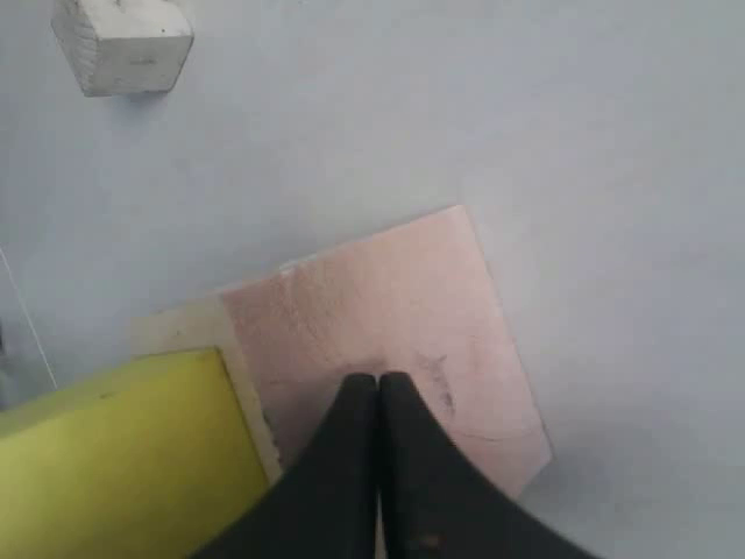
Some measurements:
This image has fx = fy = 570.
### What's the vertical misalignment between the gripper heading and the grainy wood cube, seen in the wrist cam (millimeters)? Roughly is fine. Return JSON. Count down as positive.
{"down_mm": -71}

### Tell me the sideways offset of the grainy wood cube relative to the end effector. [millimeters] Roughly is fine. Return JSON. Use signs: + is left.
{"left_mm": 98}

### Forward distance along the gripper's pointing direction, fingertips to the grainy wood cube (millimeters)? Roughly is fine. Return JSON.
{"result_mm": 146}

